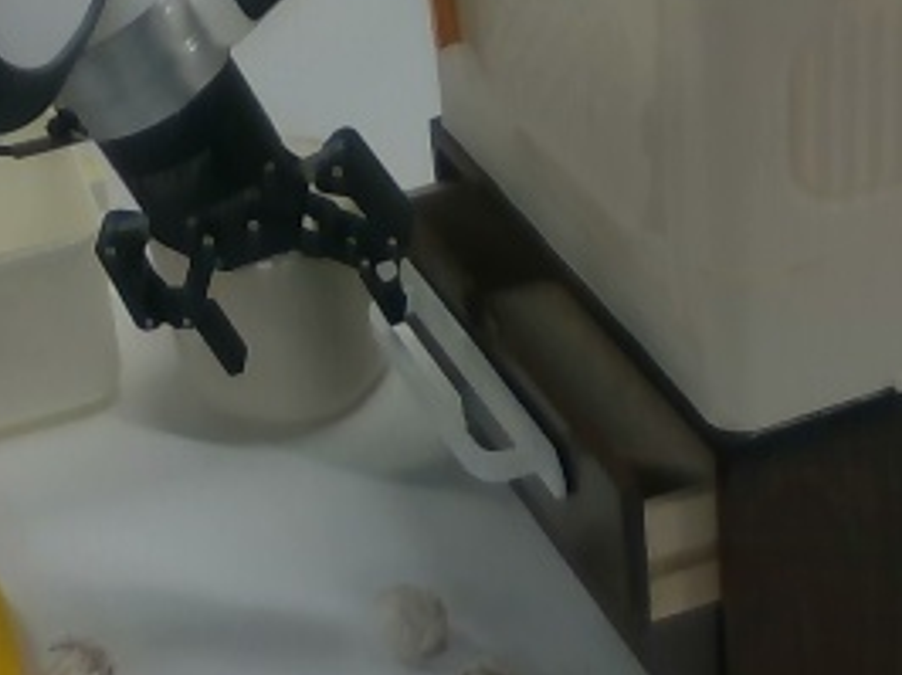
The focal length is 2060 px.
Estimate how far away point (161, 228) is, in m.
0.988
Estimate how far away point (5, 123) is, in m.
0.817
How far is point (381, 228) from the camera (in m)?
0.973
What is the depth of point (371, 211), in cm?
96.7
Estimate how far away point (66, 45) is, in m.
0.819
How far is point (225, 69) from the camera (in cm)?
94.0
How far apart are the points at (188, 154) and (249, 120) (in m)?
0.036
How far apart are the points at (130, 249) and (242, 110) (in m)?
0.107
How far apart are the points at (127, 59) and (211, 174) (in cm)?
7.4
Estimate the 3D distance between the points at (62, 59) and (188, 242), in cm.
18.6
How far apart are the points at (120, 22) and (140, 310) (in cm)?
18.6
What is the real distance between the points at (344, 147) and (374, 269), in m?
0.070
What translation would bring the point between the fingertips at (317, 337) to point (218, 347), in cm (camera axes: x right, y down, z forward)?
-4.9, 0.5, -0.3
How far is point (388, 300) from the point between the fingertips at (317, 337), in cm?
5.3
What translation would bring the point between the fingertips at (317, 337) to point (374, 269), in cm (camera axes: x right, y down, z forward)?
2.9, -3.3, -4.2
